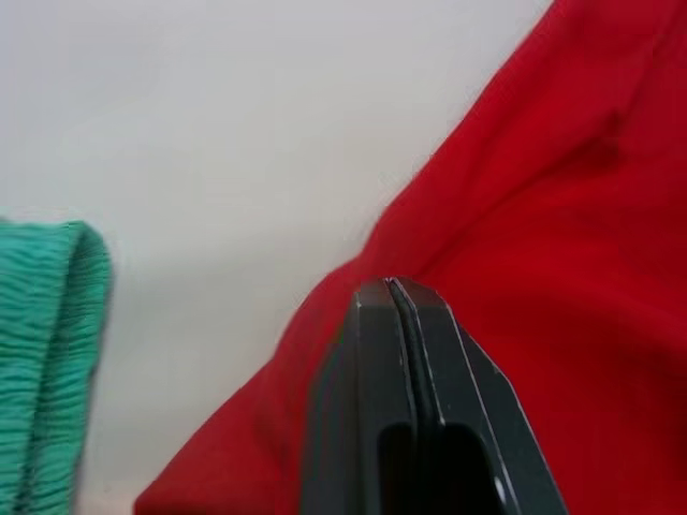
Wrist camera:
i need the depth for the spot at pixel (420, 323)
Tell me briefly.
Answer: Depth: 68 mm.
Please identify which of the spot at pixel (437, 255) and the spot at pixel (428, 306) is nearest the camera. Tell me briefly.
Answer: The spot at pixel (428, 306), by the look of it.
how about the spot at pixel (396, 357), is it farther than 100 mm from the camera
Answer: no
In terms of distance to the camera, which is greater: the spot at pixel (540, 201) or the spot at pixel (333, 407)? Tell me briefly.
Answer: That would be the spot at pixel (540, 201).
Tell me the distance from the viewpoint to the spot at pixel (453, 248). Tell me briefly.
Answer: About 123 mm.
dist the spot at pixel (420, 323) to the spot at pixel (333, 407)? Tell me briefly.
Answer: About 20 mm, straight-line.
